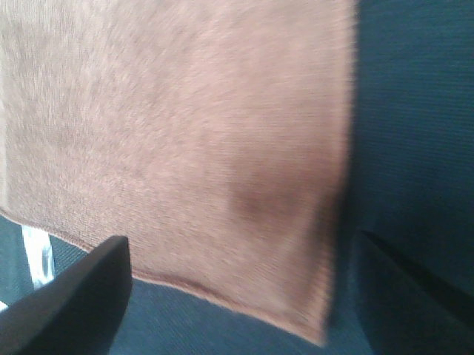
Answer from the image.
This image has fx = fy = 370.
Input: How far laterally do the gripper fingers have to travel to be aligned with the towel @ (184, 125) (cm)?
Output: left by 2.2
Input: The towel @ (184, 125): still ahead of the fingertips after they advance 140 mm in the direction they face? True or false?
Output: false
